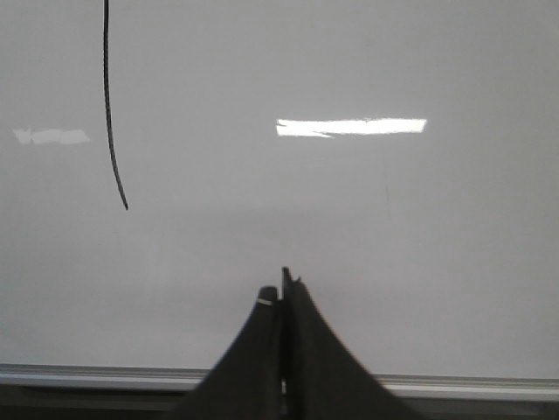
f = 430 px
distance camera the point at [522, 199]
34.5 centimeters, roughly.

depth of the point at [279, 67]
Roughly 34.6 centimeters.

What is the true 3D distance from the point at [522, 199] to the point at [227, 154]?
It comes to 24.0 centimeters.

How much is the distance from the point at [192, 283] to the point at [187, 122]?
approx 13.8 centimeters

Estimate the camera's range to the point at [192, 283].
The camera is 37.2 centimeters from the point at [192, 283].

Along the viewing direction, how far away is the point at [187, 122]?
Its depth is about 35.6 centimeters.

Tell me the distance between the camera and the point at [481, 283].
Depth: 35.6 centimeters.

